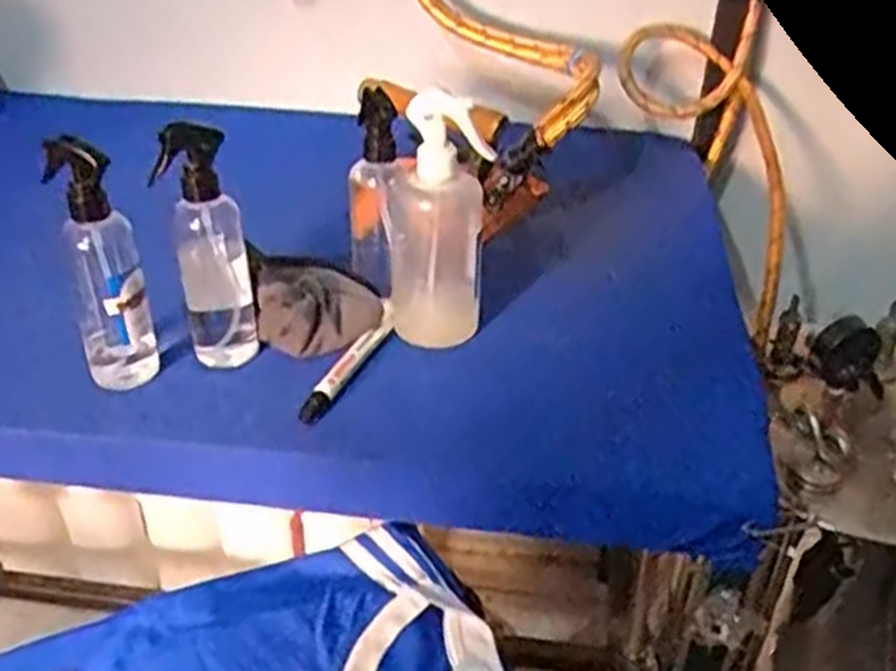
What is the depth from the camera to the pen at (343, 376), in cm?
70.8
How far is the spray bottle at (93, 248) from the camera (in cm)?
66.9
